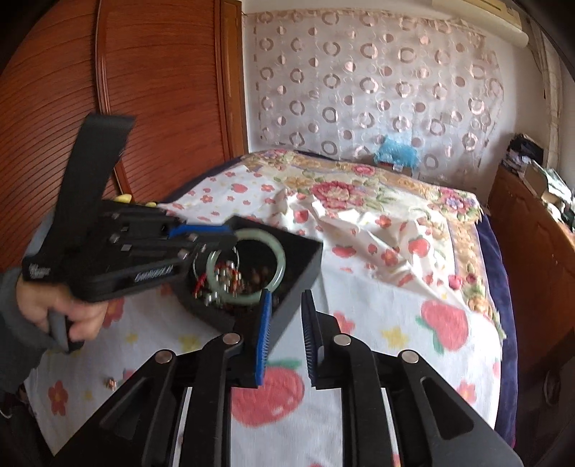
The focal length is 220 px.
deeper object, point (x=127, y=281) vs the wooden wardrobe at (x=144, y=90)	the wooden wardrobe at (x=144, y=90)
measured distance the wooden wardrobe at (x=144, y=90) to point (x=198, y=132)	16.2 in
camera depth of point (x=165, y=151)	34.2 in
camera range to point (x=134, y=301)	9.5 in
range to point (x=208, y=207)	32.1 in
